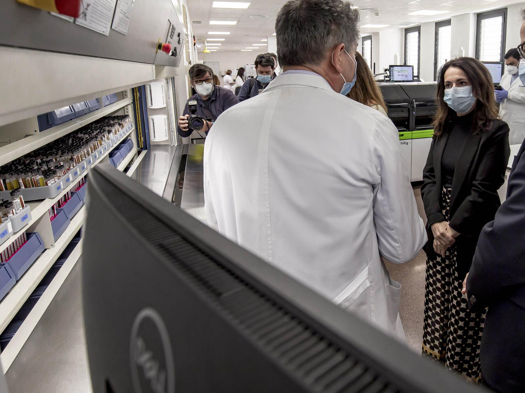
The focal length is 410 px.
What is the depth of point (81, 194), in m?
2.178
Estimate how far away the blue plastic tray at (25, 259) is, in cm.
144.5
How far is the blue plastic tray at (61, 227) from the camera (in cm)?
181.3
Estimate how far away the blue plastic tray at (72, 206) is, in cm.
201.8
